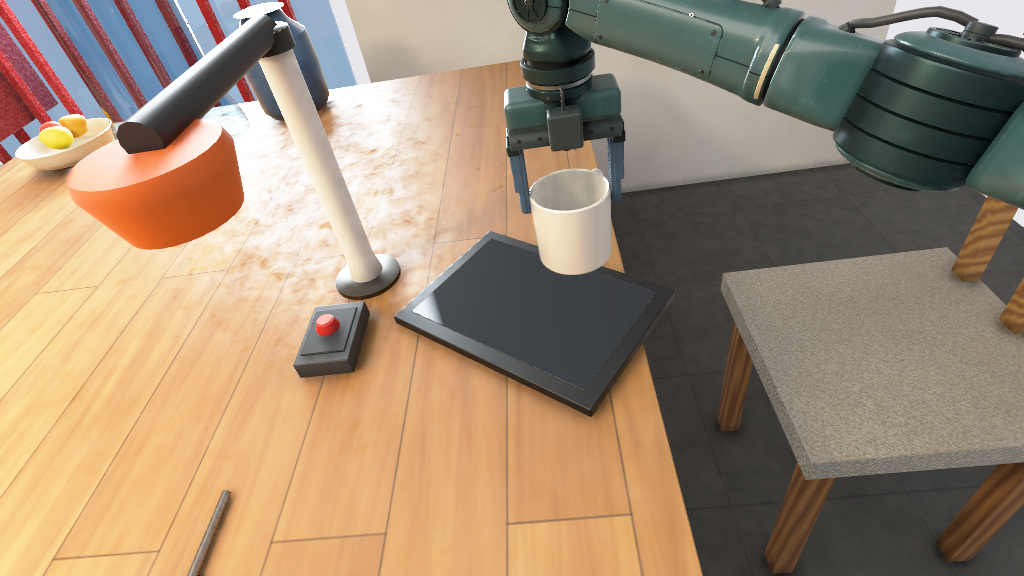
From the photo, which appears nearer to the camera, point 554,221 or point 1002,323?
point 554,221

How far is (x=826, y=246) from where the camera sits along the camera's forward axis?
1.934 meters

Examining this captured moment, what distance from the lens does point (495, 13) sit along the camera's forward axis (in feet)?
6.237

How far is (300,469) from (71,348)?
54.3 centimetres

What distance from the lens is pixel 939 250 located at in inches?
44.86

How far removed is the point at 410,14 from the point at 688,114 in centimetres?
110.9

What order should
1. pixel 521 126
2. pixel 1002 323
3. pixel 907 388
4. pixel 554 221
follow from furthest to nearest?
pixel 1002 323 > pixel 907 388 > pixel 554 221 > pixel 521 126

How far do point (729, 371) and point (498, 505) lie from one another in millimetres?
909

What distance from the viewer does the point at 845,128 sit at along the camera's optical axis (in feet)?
1.182

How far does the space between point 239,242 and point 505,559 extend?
0.831 meters

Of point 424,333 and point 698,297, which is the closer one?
point 424,333

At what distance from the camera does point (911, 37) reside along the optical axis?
0.325 m

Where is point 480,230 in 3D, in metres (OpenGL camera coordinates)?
(-0.057, 0.103, -0.983)

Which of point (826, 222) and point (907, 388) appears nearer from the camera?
point (907, 388)

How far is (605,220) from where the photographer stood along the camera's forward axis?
23.46 inches

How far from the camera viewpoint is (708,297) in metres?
1.833

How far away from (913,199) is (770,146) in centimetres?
54.7

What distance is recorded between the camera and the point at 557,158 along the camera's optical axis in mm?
1138

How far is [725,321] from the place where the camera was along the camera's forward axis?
1.742 meters

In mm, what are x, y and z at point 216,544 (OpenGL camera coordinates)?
(-326, -283, -603)

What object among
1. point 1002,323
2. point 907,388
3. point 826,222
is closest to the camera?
point 907,388

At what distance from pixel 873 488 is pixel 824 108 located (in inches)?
49.82

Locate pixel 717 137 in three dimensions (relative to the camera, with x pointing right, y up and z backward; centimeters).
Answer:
(83.2, 61.0, -221.3)
